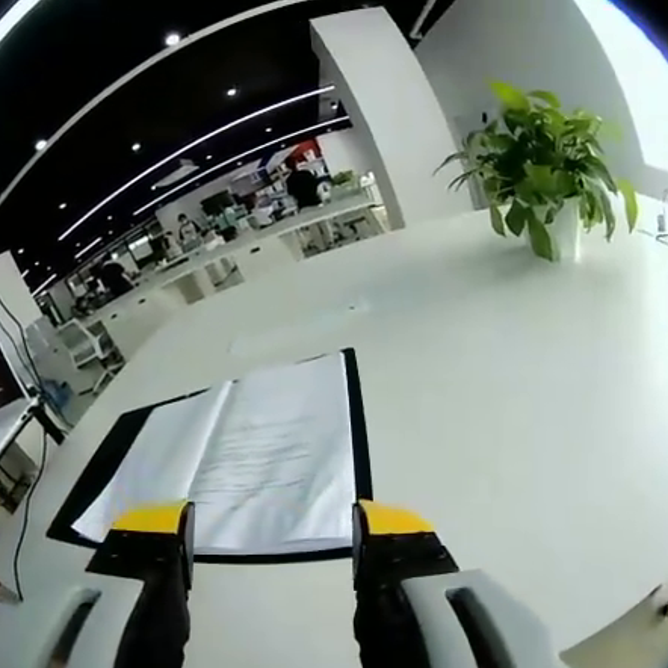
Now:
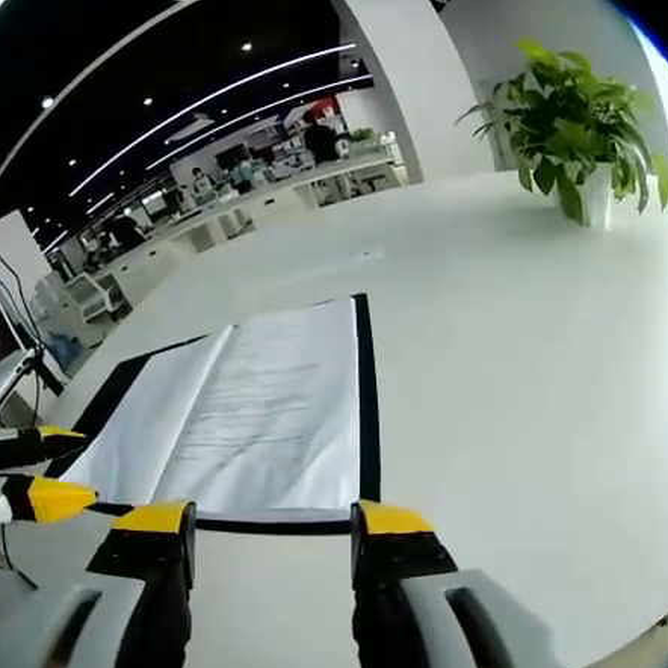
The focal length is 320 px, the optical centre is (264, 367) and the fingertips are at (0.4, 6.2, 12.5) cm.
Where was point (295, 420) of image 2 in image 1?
[298, 467]
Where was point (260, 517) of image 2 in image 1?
[271, 550]
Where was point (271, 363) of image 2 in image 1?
[272, 416]
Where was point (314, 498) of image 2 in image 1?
[318, 530]
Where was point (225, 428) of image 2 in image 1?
[235, 476]
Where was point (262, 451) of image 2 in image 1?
[270, 494]
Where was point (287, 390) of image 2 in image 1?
[289, 440]
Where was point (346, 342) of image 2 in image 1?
[339, 394]
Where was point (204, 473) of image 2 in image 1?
[218, 516]
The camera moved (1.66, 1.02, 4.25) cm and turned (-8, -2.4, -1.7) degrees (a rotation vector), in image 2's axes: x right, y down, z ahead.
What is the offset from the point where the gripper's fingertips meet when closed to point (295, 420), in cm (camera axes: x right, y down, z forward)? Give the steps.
Match in image 1: (298, 467)
Lens distortion: small
With the camera's turn undone = (298, 467) rotated by (8, 2.4, 1.7) degrees = (308, 421)
Parallax in x = 308 − 295 = 13 px
Pixels from centre = 308 − 264 = 44 px
Depth = (focal length × move right − pixels from centre × move ahead) ÷ parallax = (320 × 1.66 − 44 × 4.25) ÷ 13 = (531.2 − 187) ÷ 13 = 344.2 ÷ 13 = 26.5 cm
Right of the camera = (x − centre x) × depth ÷ focal length = (295 − 264) × 26.5 ÷ 320 = 2.6 cm
Down from the camera = (y − centre y) × depth ÷ focal length = (420 − 367) × 26.5 ÷ 320 = 4.4 cm
Offset = (right, down, depth) − fingertips = (2.6, 4.4, 26.5) − (0.4, 6.2, 12.5) = (2.2, -1.8, 14.0) cm
Would the fingertips close on that exact spot? no
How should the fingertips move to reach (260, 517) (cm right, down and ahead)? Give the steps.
Match in image 1: (271, 550)
Lens distortion: too large to triangulate
Depth by eye ≈ 21.6 cm
Right of the camera ≈ -0.3 cm
Down from the camera ≈ 11.0 cm
Offset = (right, down, depth) − fingertips = (-0.3, 11.0, 21.6) − (0.4, 6.2, 12.5) = (-0.7, 4.8, 9.1) cm
Would the fingertips close on that exact spot? no
